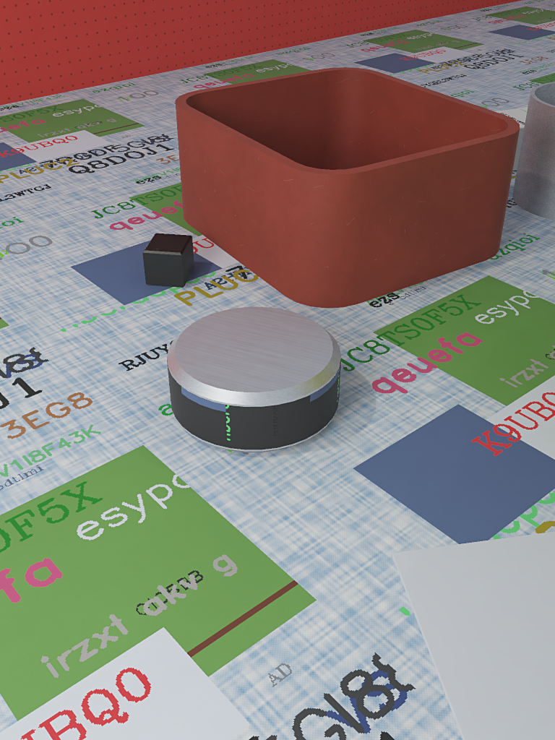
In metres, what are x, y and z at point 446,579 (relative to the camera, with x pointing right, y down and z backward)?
(0.066, 0.082, -0.313)

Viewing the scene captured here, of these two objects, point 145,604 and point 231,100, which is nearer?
point 145,604

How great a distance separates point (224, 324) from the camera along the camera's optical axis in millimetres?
408

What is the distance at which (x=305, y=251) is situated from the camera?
475 mm

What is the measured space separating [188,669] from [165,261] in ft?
0.931

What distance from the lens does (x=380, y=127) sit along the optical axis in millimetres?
633

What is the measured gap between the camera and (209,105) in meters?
0.586

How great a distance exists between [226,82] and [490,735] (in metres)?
0.806

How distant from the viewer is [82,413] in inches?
15.92

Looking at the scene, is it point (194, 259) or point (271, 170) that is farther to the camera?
point (194, 259)

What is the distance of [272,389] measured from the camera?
0.361 meters

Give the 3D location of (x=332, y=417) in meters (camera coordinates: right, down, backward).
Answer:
(0.027, 0.023, -0.393)

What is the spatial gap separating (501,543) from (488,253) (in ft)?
0.877

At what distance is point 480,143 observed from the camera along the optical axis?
19.19 inches

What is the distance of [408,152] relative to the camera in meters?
0.614

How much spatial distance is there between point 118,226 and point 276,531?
0.329 meters

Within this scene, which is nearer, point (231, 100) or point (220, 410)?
point (220, 410)
